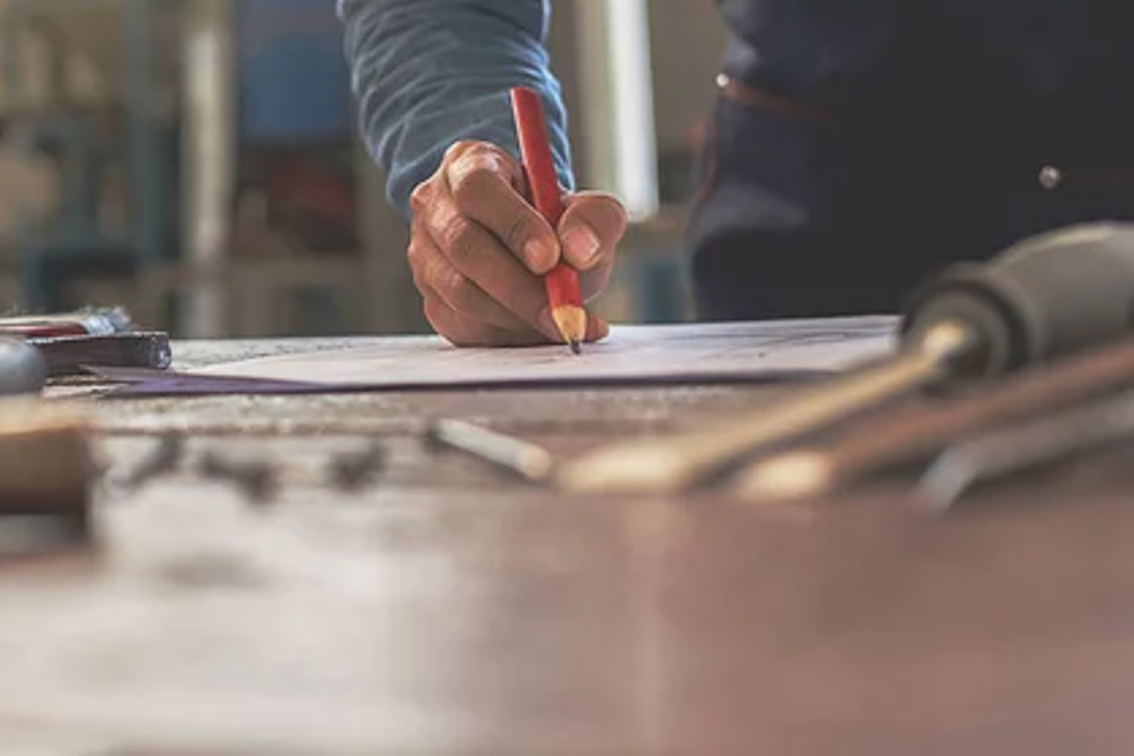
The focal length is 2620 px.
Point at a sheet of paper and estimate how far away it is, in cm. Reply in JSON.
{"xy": [594, 363], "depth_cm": 109.3}
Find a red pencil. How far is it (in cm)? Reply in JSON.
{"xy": [550, 210], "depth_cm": 124.2}
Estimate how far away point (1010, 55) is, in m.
1.337
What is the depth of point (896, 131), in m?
1.380
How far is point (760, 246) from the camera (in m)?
1.448
